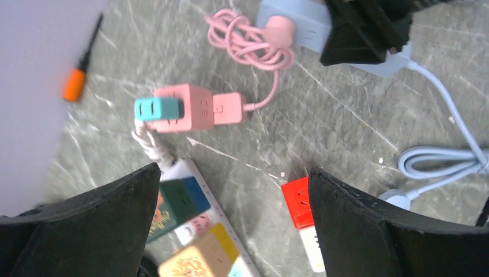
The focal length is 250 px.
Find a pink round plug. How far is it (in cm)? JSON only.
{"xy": [277, 34], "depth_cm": 27.2}
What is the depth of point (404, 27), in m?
0.22
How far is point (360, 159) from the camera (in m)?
0.36
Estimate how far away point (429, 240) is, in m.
0.05
